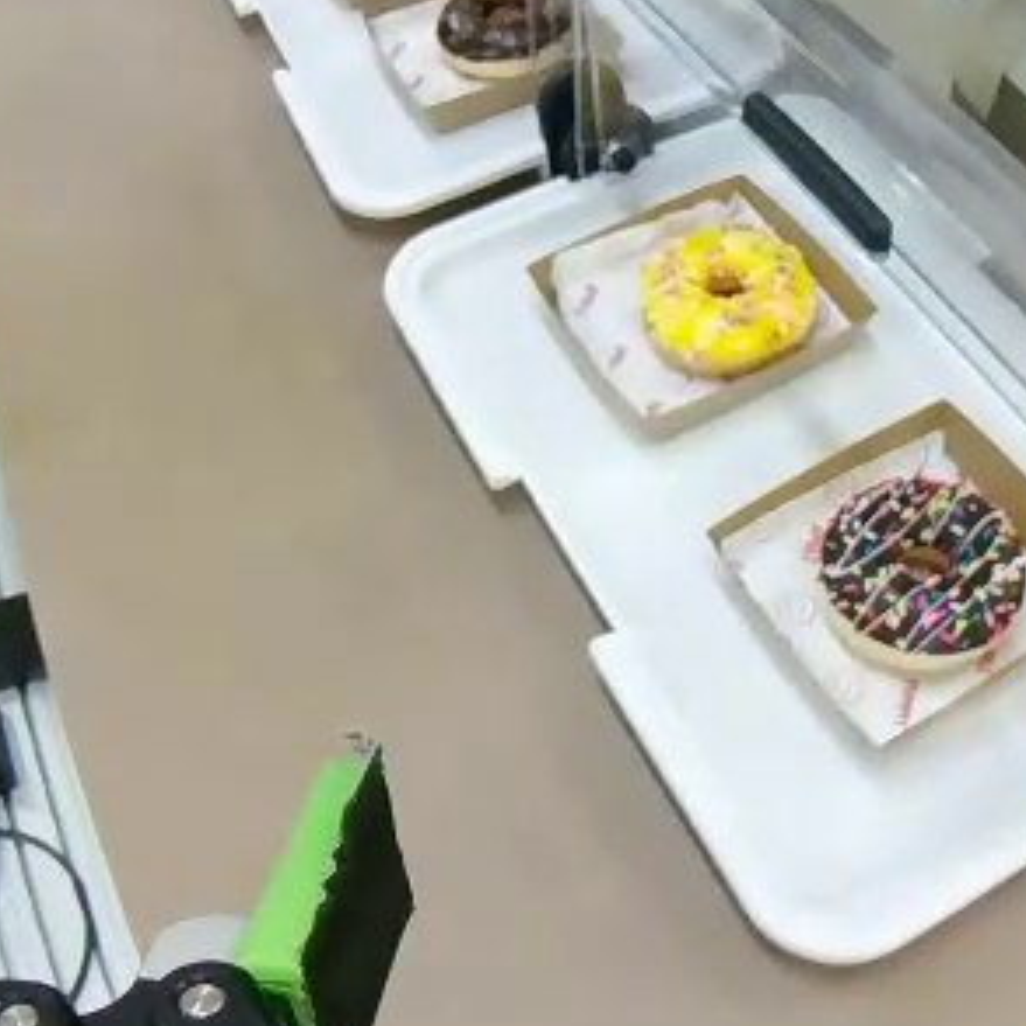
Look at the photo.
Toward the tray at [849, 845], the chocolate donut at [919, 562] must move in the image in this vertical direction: down.
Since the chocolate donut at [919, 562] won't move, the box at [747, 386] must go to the right in the image to meet it.
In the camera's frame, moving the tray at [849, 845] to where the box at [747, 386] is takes 3.7cm left, 19.6cm up and 13.6cm forward.
